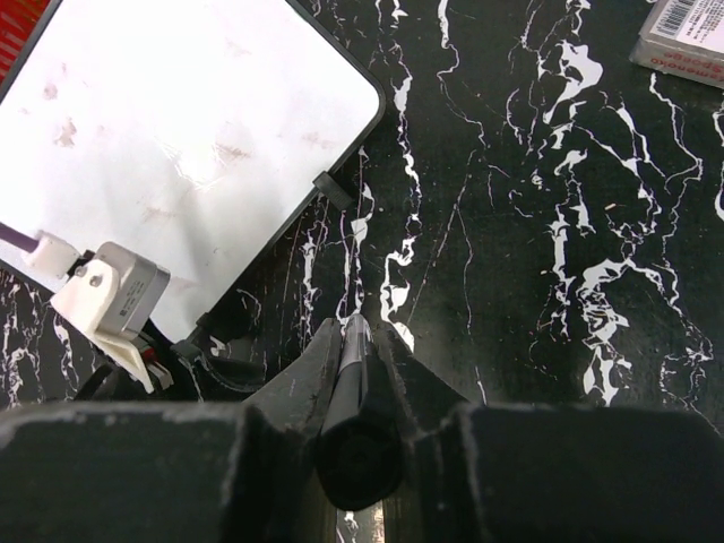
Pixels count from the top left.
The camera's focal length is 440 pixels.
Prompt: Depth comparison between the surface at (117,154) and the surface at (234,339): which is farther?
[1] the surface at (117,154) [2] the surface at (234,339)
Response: [2]

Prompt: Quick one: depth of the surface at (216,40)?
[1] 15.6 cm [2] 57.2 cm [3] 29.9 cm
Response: [3]

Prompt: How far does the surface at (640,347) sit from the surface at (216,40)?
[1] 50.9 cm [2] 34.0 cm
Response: [2]

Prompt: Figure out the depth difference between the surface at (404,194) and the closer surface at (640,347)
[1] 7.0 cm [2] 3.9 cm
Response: [1]

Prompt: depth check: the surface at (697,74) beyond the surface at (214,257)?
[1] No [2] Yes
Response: [1]

